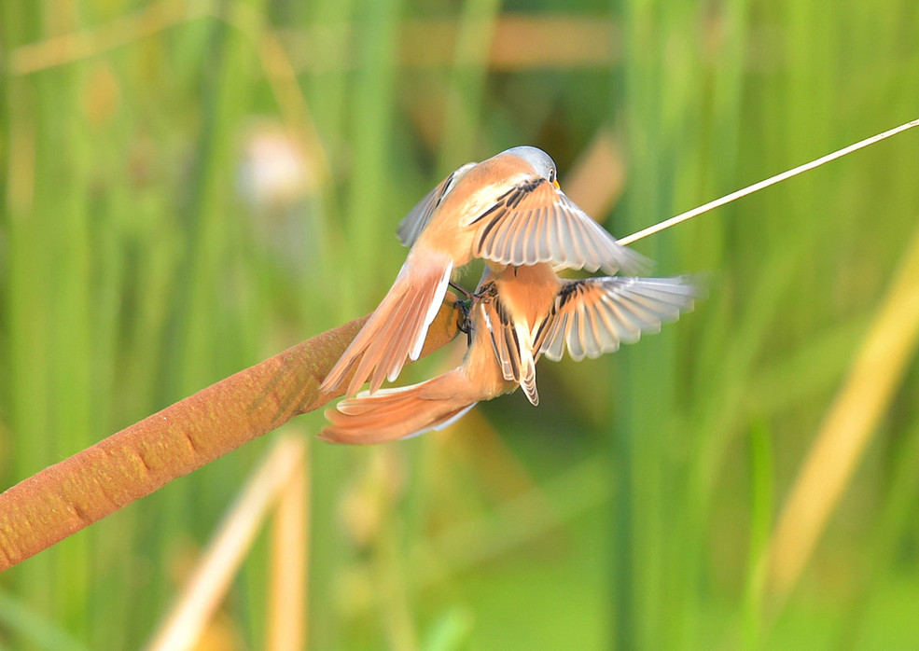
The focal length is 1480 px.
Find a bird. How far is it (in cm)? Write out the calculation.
Location: (515, 345)
Opposite edges: (322, 437), (691, 278)
Span in pixels = sqrt((691 - 322)^2 + (437 - 278)^2) = 402 px
Actual span ≈ 16.5 cm
Depth = focal length * actual span / span in pixels = 1480 * 16.5 / 402 = 60.7 cm
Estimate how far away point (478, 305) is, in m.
0.611
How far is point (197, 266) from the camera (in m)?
0.819
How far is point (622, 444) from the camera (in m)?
0.768
